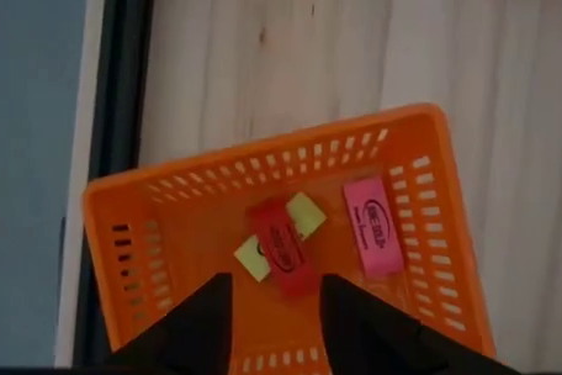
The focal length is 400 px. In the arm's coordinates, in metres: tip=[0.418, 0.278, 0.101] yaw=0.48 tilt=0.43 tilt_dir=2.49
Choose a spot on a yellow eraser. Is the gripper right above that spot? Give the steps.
Yellow eraser: pixel (307, 215)
Going straight down, the gripper lands at: (304, 270)
Error right in the image ≈ 0.001 m
Error up in the image ≈ 0.028 m
Image right, in the arm's axes = (cos(yaw), sin(yaw)) = (cos(0.48), sin(0.48)) = (0.887, 0.462)
Image up, in the arm's axes = (-sin(yaw), cos(yaw)) = (-0.462, 0.887)
Move = error right × image right + error up × image up = 0.001 × (0.887, 0.462) + 0.028 × (-0.462, 0.887) = (-0.012, 0.025) m
Goal = tip + move = (0.418, 0.278) + (-0.012, 0.025) = (0.406, 0.303) m
Length of the move = √((-0.012)² + 0.025²) = 0.028 m
Lined up (within 0.02 m)? 0.028 ≥ 0.02, so no
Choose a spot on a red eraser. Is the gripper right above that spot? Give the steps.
Red eraser: pixel (296, 276)
Going straight down, the gripper lands at: (304, 270)
Error right in the image ≈ -0.005 m
Error up in the image ≈ -0.003 m
Image right, in the arm's axes = (cos(yaw), sin(yaw)) = (cos(0.48), sin(0.48)) = (0.887, 0.462)
Image up, in the arm's axes = (-sin(yaw), cos(yaw)) = (-0.462, 0.887)
Move = error right × image right + error up × image up = -0.005 × (0.887, 0.462) + (-0.003) × (-0.462, 0.887) = (-0.003, -0.005) m
Goal = tip + move = (0.418, 0.278) + (-0.003, -0.005) = (0.415, 0.273) m
Length of the move = √((-0.003)² + (-0.005)²) = 0.006 m
Lined up (within 0.02 m)? 0.006 < 0.02, so yes
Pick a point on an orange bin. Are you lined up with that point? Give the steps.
Orange bin: pixel (164, 210)
Going straight down, the gripper lands at: (304, 270)
Error right in the image ≈ -0.075 m
Error up in the image ≈ 0.032 m
Image right, in the arm's axes = (cos(yaw), sin(yaw)) = (cos(0.48), sin(0.48)) = (0.887, 0.462)
Image up, in the arm's axes = (-sin(yaw), cos(yaw)) = (-0.462, 0.887)
Move = error right × image right + error up × image up = -0.075 × (0.887, 0.462) + 0.032 × (-0.462, 0.887) = (-0.081, -0.006) m
Goal = tip + move = (0.418, 0.278) + (-0.081, -0.006) = (0.337, 0.272) m
Length of the move = √((-0.081)² + (-0.006)²) = 0.081 m
Lined up (within 0.02 m)? 0.081 ≥ 0.02, so no
